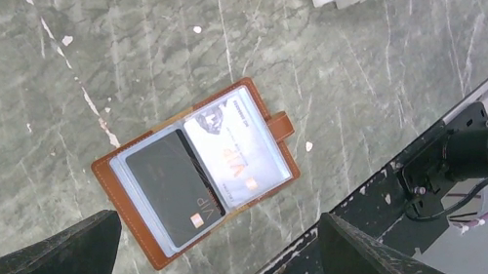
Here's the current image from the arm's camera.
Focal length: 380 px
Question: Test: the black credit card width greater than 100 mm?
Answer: no

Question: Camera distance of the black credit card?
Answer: about 313 mm

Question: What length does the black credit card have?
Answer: about 85 mm

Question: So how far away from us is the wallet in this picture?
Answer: about 334 mm

